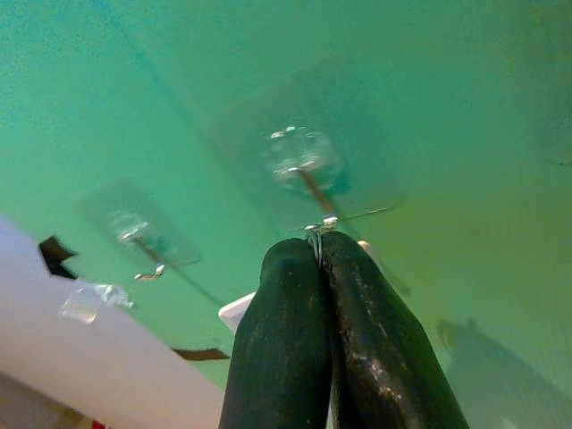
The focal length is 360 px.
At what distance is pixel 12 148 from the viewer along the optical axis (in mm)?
153

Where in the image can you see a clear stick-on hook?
(307,175)

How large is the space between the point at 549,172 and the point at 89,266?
0.744 ft

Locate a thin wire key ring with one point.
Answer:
[315, 234]

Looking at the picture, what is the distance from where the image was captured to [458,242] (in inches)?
4.47

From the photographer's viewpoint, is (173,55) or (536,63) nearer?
(536,63)

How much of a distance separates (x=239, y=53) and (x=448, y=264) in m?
0.093

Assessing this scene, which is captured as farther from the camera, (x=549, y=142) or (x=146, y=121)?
(x=146, y=121)

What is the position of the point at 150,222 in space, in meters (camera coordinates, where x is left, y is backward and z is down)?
(0.060, -0.160, 0.005)

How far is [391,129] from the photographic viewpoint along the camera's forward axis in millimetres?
94

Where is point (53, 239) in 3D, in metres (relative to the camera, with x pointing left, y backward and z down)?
(0.132, -0.204, 0.016)

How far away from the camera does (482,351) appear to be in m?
0.148

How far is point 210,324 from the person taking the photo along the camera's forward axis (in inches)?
8.62

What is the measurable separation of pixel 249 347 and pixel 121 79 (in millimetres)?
90

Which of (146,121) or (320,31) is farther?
(146,121)

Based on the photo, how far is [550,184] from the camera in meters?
0.091

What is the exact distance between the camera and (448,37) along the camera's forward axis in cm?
7.5

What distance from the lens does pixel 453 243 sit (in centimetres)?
11.4

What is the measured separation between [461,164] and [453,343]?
0.298 feet
